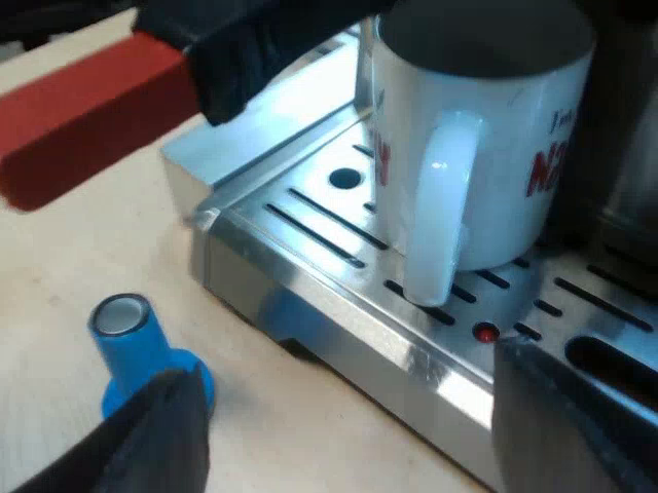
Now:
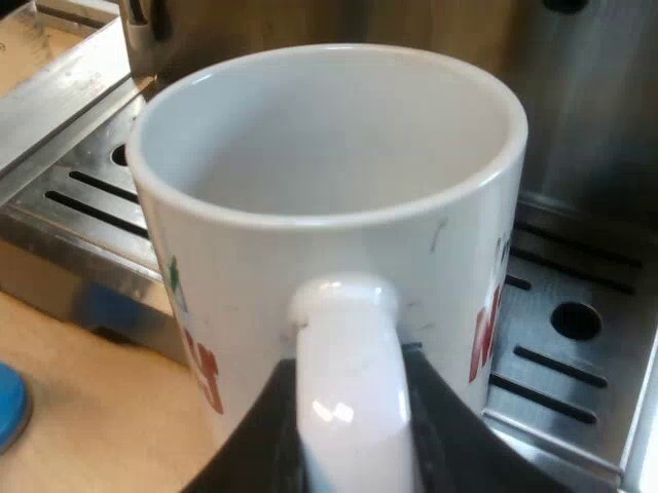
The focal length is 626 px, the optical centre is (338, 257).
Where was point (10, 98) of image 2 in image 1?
hidden
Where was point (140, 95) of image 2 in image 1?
[359, 123]
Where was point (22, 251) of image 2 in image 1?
[235, 255]
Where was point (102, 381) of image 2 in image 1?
[280, 392]
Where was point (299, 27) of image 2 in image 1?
hidden
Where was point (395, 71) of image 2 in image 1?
out of view
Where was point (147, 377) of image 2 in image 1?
[321, 398]
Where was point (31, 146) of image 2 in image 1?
[254, 158]
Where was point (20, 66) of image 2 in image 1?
hidden
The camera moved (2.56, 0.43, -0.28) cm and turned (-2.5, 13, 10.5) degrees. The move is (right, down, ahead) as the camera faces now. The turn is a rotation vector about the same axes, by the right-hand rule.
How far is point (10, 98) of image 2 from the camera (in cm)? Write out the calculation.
Same point in image 1: hidden, so can't triangulate
Depth ~ 35.6 cm
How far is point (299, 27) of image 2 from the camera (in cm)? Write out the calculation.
Same point in image 1: hidden, so can't triangulate
Depth ~ 27.7 cm
